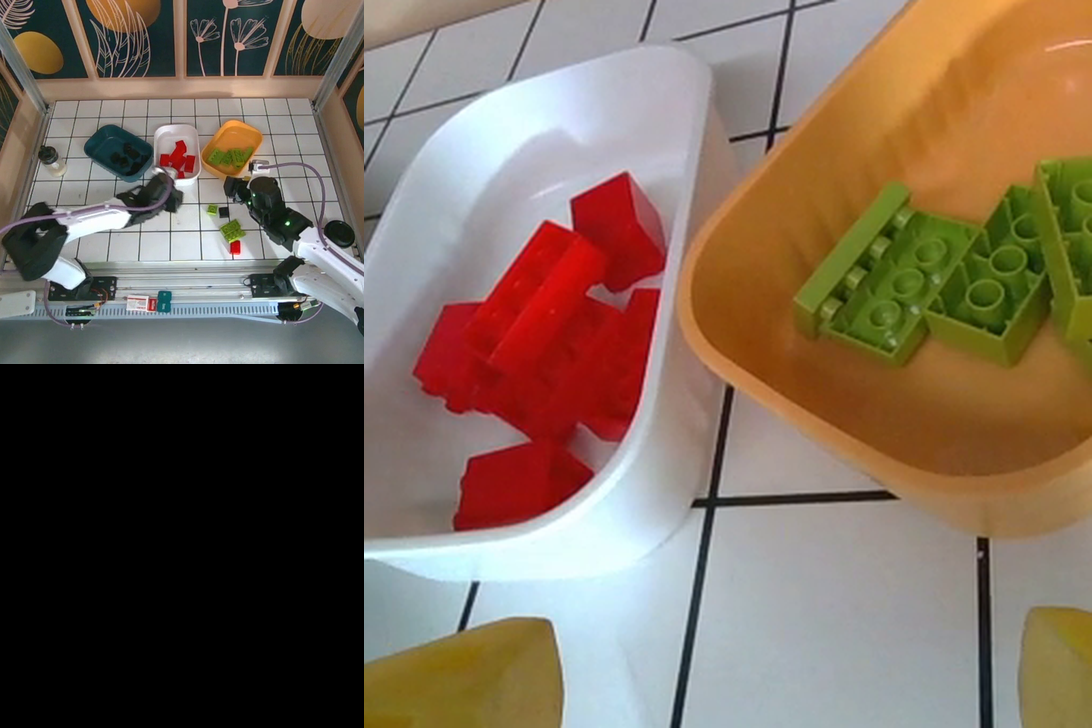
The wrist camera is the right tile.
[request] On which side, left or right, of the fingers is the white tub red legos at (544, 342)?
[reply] For the white tub red legos at (544, 342), it's left.
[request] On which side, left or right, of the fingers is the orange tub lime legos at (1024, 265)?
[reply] For the orange tub lime legos at (1024, 265), it's right.
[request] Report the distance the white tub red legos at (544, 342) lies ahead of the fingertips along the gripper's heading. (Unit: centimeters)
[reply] Roughly 24.2 centimeters.
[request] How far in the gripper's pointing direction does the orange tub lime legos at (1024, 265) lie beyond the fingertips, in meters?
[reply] Something like 0.205 meters.
